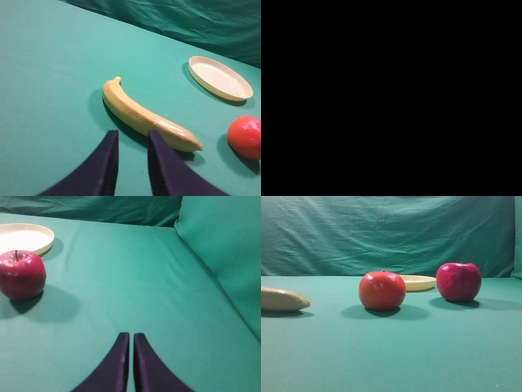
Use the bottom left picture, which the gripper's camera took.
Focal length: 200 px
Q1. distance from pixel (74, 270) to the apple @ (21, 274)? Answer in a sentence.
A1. The distance separating pixel (74, 270) and the apple @ (21, 274) is roughly 13.3 cm.

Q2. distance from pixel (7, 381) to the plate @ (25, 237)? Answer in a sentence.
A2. The distance separating pixel (7, 381) and the plate @ (25, 237) is roughly 39.9 cm.

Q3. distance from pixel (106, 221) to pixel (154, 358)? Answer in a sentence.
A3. The distance separating pixel (106, 221) and pixel (154, 358) is roughly 68.2 cm.

